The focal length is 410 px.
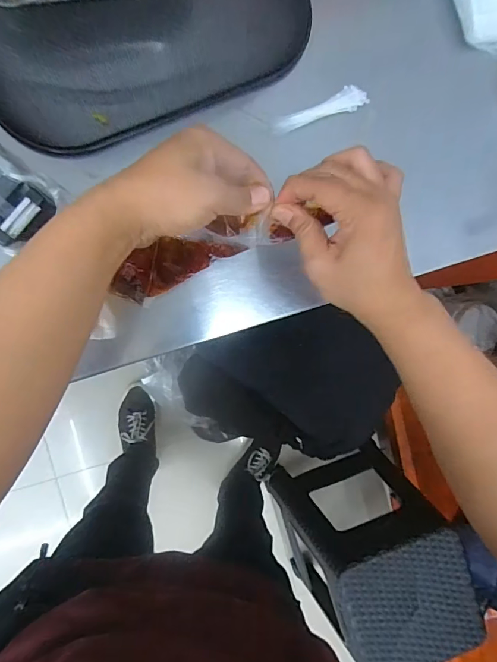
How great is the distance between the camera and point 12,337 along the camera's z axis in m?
0.245

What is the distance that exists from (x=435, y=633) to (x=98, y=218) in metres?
0.986

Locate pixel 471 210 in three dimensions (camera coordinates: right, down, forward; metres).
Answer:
(0.279, -0.151, 0.516)

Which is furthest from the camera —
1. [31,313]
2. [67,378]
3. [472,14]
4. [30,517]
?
[30,517]

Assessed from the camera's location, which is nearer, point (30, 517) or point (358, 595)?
point (358, 595)

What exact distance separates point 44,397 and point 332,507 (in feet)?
4.128

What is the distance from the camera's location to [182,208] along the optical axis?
291mm

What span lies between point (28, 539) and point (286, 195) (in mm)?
1289

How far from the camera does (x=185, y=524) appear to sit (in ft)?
3.918

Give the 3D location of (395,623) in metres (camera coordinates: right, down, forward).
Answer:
(0.296, 0.590, 0.834)

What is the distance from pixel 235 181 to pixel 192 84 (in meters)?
0.162

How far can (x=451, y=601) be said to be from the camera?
81.0cm

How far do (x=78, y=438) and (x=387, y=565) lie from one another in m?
0.908

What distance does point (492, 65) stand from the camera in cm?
45.4

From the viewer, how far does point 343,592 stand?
848mm

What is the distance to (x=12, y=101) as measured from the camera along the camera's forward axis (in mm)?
373

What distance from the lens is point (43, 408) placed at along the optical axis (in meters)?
0.273

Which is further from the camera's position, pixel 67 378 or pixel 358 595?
pixel 358 595

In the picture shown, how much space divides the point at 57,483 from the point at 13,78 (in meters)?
1.136

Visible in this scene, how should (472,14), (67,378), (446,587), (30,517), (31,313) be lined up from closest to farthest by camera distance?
1. (31,313)
2. (67,378)
3. (472,14)
4. (446,587)
5. (30,517)

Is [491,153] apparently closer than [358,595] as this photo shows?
Yes

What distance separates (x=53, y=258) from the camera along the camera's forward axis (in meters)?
0.252

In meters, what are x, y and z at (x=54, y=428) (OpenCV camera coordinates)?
(-0.561, 0.282, 1.194)
